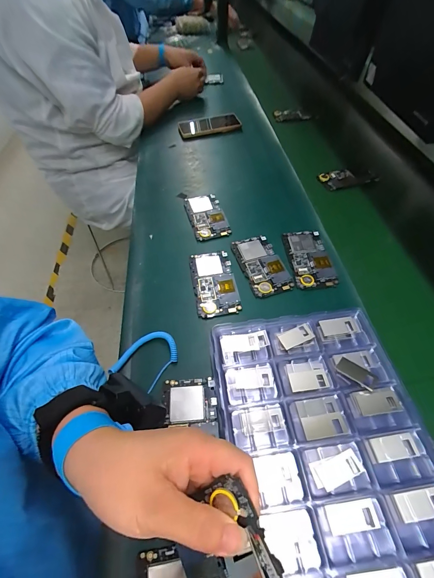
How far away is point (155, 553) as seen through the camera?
10.79 inches

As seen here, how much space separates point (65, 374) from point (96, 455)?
0.10 meters

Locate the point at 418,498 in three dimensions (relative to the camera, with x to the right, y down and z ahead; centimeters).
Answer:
(18.4, 19.2, 26.8)

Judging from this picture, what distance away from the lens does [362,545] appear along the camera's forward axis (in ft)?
0.83

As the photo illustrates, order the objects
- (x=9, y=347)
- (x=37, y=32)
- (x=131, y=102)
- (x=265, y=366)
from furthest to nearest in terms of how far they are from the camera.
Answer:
1. (x=131, y=102)
2. (x=37, y=32)
3. (x=265, y=366)
4. (x=9, y=347)

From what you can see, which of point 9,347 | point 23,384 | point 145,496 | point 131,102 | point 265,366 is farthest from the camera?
point 131,102

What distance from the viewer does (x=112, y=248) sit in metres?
1.45

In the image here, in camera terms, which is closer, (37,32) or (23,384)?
(23,384)

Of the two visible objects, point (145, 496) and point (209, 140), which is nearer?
point (145, 496)

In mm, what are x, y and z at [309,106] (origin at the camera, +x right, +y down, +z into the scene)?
(421, -835, 1336)

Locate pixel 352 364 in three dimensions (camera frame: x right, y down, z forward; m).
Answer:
(0.160, 0.089, 0.346)

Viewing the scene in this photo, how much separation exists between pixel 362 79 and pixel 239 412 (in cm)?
101.5

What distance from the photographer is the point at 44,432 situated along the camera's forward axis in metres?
0.22

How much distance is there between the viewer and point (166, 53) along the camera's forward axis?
2.931ft

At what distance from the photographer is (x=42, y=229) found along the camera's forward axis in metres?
1.42

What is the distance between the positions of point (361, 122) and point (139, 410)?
1.12m

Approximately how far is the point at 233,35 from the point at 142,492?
1734 mm

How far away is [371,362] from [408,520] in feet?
0.49

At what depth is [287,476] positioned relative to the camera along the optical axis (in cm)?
28.5

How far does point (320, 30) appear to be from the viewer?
41.95 inches

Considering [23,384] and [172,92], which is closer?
[23,384]

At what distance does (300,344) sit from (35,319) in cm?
30.3

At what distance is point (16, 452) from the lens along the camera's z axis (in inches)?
9.12
